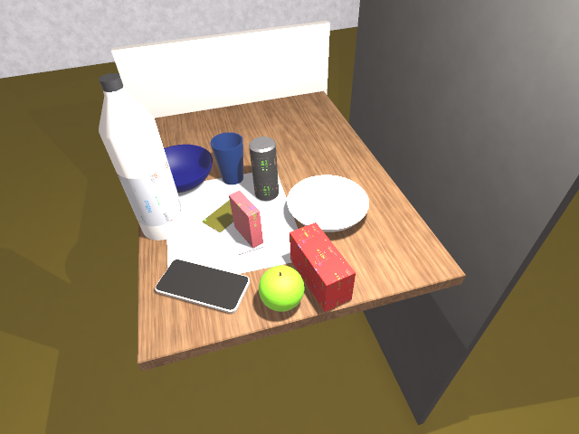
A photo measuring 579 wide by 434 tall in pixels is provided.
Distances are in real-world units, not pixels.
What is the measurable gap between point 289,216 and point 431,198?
0.368m

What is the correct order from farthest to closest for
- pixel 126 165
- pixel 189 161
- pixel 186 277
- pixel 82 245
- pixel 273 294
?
1. pixel 82 245
2. pixel 189 161
3. pixel 186 277
4. pixel 126 165
5. pixel 273 294

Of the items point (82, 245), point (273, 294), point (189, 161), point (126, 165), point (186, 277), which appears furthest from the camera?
point (82, 245)

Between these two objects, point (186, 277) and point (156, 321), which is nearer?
point (156, 321)

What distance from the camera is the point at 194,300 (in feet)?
2.068

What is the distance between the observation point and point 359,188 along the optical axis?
77.9 cm

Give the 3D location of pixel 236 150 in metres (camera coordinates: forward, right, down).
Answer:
(0.792, -0.112, -0.140)

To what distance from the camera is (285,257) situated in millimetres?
702

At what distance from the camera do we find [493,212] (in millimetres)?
712

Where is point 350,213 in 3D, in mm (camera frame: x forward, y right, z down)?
(771, 125, -7)

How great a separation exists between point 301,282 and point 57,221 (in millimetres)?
1953

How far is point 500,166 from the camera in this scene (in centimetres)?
67.0

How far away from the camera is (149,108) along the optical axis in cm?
106.9

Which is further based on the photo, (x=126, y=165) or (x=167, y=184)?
(x=167, y=184)

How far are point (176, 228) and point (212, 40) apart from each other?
0.549 metres

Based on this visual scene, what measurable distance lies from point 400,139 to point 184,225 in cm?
59.9

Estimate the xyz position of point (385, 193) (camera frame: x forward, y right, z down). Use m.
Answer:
(0.825, 0.212, -0.053)

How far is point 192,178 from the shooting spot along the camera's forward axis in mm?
874

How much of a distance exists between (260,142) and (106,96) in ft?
0.924

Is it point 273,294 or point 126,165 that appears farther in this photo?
point 126,165

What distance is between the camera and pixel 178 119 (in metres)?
1.079

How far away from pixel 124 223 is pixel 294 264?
5.336ft

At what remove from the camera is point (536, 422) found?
128.1 centimetres
